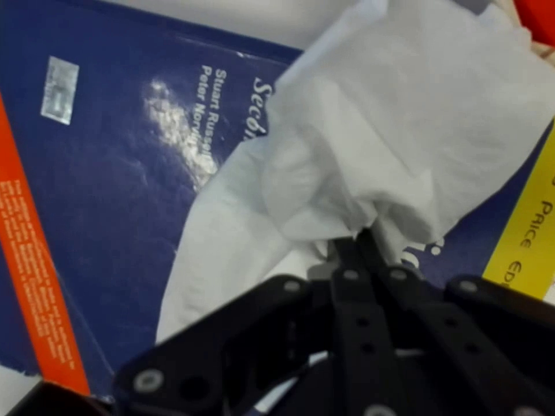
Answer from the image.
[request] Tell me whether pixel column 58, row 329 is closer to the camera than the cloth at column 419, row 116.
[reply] no
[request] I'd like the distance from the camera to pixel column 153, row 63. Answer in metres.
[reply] Looks like 0.169 metres.
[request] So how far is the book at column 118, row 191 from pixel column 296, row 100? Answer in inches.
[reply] It's about 3.6 inches.
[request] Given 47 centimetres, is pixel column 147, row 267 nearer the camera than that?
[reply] yes
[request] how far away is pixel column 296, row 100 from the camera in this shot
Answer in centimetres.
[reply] Roughly 14.0 centimetres.
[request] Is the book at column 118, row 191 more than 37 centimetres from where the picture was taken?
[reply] no
